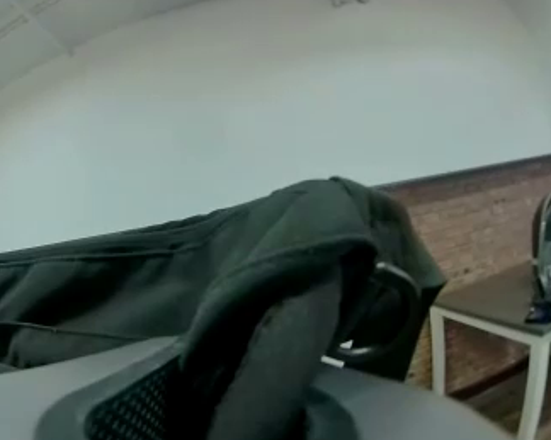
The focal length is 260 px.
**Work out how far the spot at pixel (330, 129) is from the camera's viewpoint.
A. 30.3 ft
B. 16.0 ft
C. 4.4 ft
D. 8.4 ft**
C.

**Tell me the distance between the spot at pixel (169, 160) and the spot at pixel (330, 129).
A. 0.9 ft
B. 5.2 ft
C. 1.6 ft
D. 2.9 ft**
D.

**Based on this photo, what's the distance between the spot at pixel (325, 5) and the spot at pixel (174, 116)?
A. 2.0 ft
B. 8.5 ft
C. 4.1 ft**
C.

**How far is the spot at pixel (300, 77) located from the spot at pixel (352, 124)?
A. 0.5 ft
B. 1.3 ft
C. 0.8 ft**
B.

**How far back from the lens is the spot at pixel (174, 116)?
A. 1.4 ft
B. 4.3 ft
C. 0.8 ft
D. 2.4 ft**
B.

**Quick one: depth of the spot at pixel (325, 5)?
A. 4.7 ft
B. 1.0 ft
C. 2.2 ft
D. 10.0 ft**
A.

